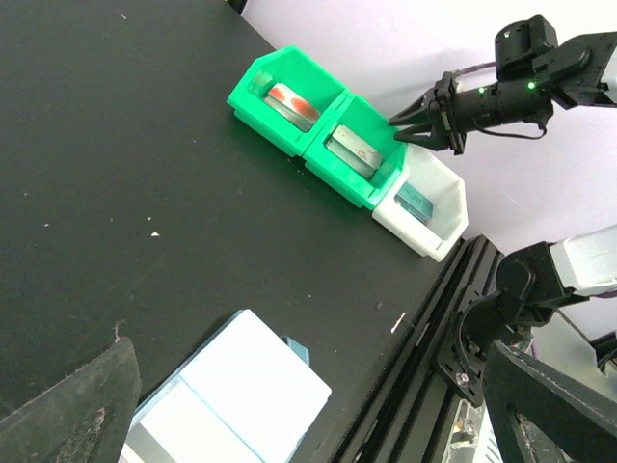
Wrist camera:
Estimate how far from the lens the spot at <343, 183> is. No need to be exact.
Around 0.50m.

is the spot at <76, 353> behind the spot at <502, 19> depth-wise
No

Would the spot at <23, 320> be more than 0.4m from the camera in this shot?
No

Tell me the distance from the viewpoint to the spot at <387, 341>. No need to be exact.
0.41m, roughly.

